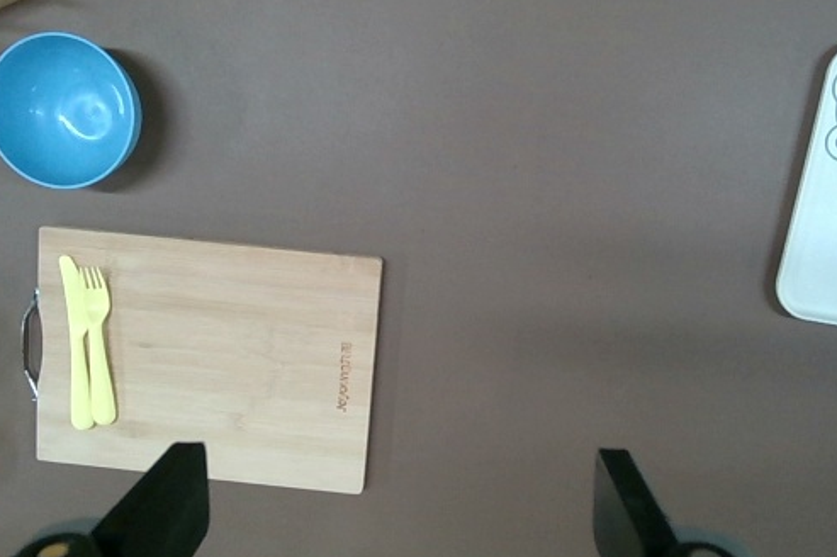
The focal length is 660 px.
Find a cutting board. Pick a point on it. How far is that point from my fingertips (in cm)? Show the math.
Where the fingertips would meet: at (402, 485), depth ≈ 16.4 cm
Cutting board: at (240, 347), depth ≈ 63.1 cm
Ahead = object depth - fingertip depth = 63.1 - 16.4 = 46.7 cm
Right of the fingertips ≈ -18.5 cm
Down from the fingertips ≈ 4.4 cm
Total distance = √(ahead² + right² + down²) = √(46.7² + (-18.5)² + 4.4²) = 50.4 cm
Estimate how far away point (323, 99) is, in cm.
61.5
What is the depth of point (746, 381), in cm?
64.5
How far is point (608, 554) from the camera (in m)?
0.137
